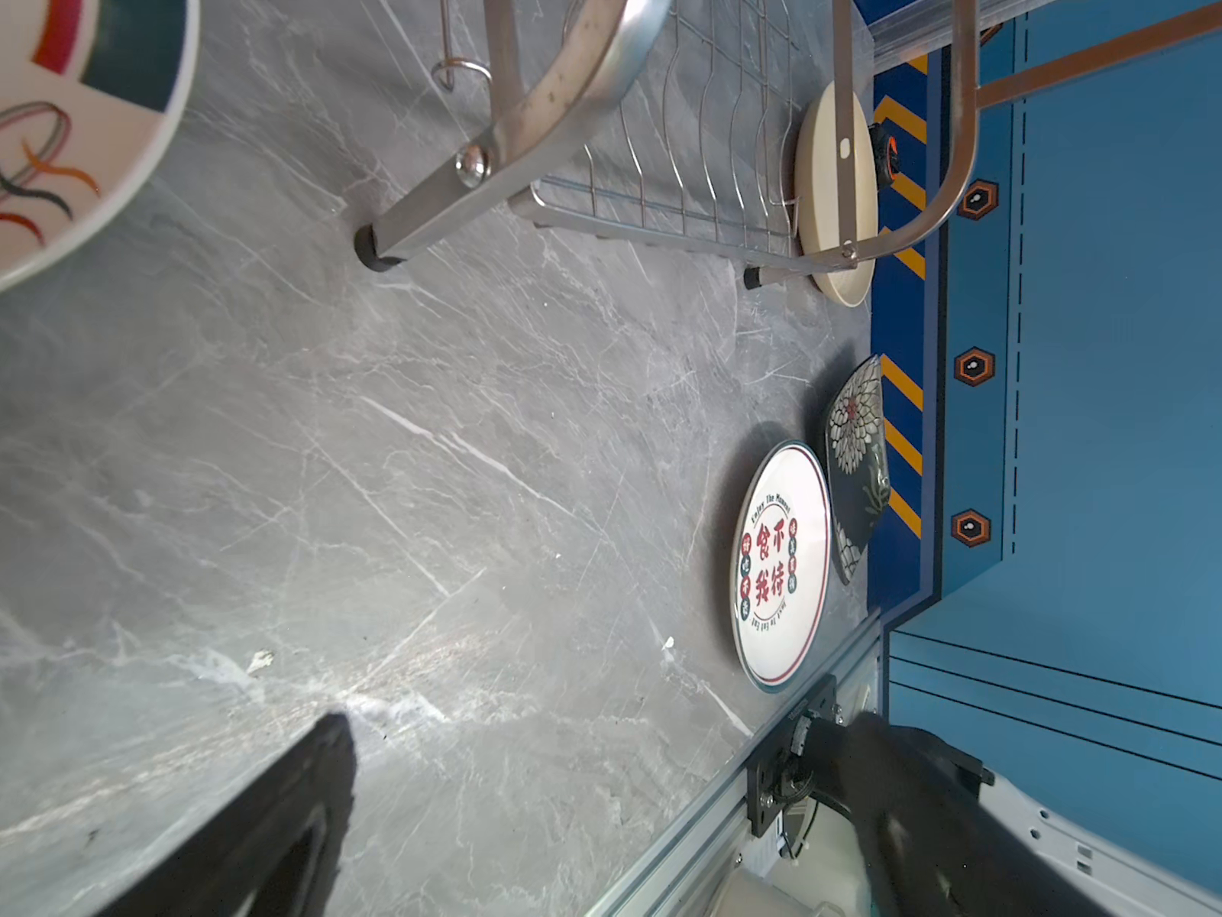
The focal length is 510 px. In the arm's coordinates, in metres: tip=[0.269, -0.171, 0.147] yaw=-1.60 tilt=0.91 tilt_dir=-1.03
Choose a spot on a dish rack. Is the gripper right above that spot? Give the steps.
Dish rack: pixel (644, 144)
Where the gripper would land: (319, 595)
Gap right in the picture: about 0.189 m
Gap up in the picture: about 0.222 m
Picture right, in the arm's axes = (cos(yaw), sin(yaw)) = (cos(-1.60), sin(-1.60)) = (-0.029, -1.000)
Picture up, in the arm's axes = (-sin(yaw), cos(yaw)) = (1.000, -0.029)
Move = gap right * picture right + gap up * picture up = 0.189 * (-0.029, -1.000) + 0.222 * (1.000, -0.029) = (0.217, -0.195) m
Goal = tip + move = (0.269, -0.171) + (0.217, -0.195) = (0.486, -0.366) m
Distance to move = sqrt(0.217^2 + (-0.195)^2) = 0.292 m
Lined up (within 0.02 m)? 0.292 >= 0.02, so no
